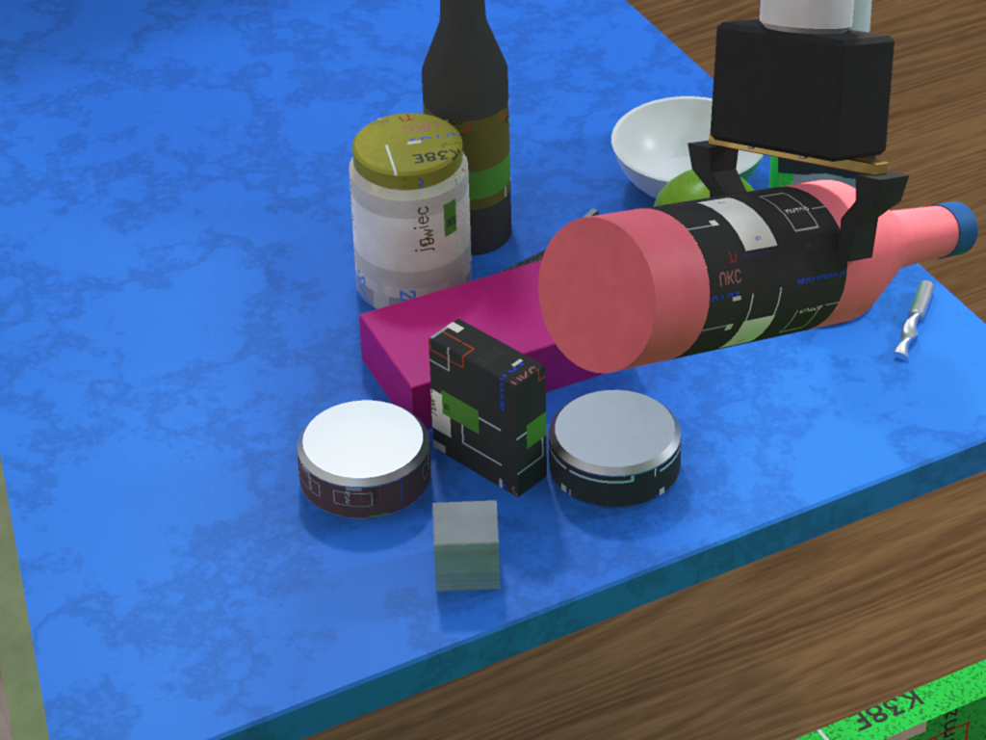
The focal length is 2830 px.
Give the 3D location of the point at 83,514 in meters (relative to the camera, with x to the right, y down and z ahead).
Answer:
(-0.263, 0.092, 1.814)

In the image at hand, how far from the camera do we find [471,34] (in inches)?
75.73

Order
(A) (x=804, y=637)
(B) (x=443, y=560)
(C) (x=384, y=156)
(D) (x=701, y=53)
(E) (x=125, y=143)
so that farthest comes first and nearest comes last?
(D) (x=701, y=53) > (A) (x=804, y=637) > (E) (x=125, y=143) > (C) (x=384, y=156) > (B) (x=443, y=560)

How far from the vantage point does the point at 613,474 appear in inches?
70.25

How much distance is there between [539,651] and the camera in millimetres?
2835

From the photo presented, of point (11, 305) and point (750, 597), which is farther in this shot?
point (750, 597)

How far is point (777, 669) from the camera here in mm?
2808

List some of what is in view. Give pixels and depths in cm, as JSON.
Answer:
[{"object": "block", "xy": [466, 545], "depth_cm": 172.6}]

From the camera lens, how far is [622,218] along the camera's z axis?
136.0 cm

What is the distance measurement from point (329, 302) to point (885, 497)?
0.418 meters

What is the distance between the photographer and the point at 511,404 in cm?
177.1

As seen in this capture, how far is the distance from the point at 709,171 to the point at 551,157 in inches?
25.09

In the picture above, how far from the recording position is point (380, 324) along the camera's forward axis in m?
1.897

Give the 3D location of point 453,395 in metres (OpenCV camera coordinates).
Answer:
(-0.026, 0.016, 1.811)

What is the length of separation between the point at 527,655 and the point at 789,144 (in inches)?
57.44

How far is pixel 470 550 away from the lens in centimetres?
172.9

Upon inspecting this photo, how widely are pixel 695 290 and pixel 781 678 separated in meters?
1.490

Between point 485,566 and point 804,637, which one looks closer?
point 485,566
